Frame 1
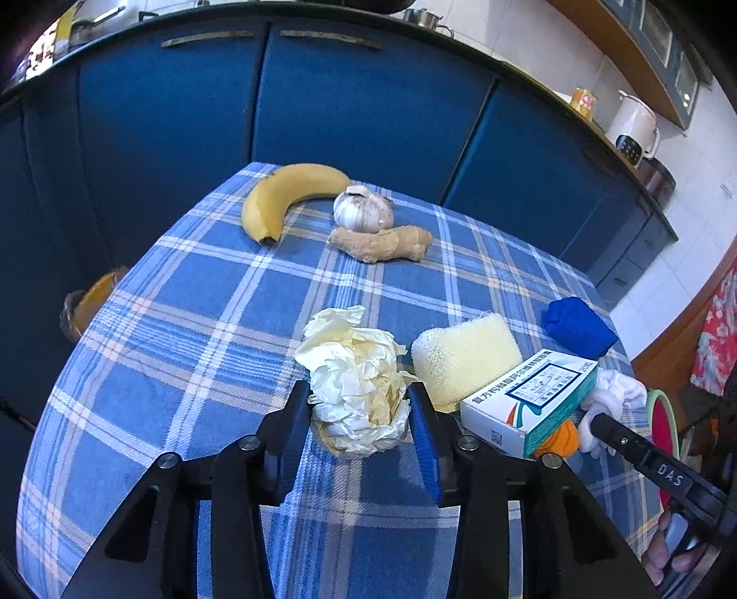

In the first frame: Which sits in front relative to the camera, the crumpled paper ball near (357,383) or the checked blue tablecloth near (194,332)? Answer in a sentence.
Pretty sure it's the crumpled paper ball.
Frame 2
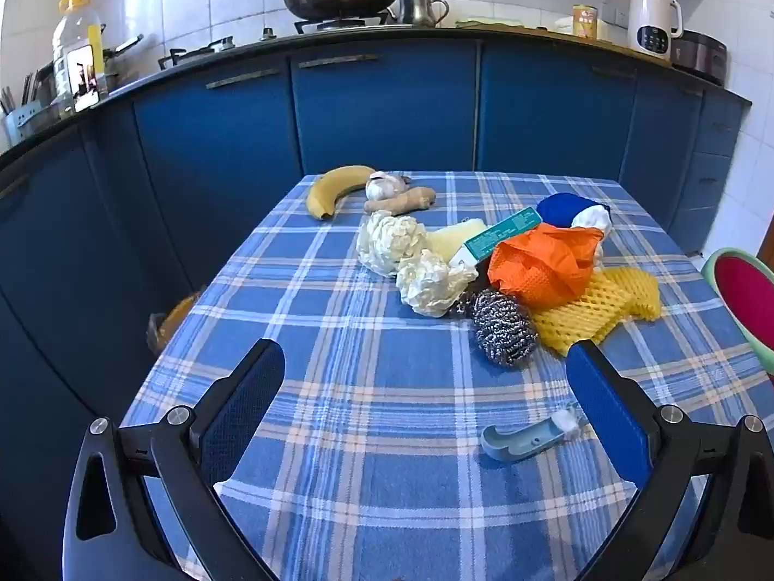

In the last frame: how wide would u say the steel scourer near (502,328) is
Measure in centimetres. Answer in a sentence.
I'd put it at 4.0 cm.
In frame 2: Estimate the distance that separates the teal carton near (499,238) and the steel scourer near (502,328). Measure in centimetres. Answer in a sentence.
The distance is about 8.6 cm.
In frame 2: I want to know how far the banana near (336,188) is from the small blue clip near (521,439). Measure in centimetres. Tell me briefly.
Close to 38.6 cm.
